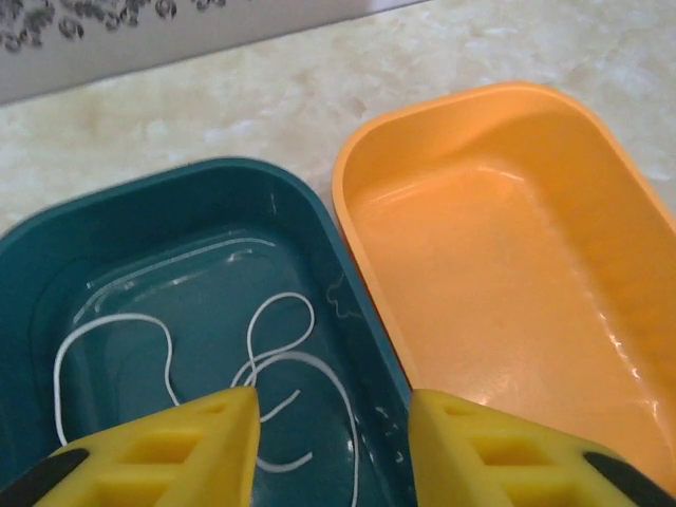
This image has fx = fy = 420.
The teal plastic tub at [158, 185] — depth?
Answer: 19.9 cm
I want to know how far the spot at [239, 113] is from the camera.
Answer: 29.5 cm
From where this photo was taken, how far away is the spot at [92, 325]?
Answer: 22.8 cm
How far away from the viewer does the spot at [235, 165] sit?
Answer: 20.3 cm
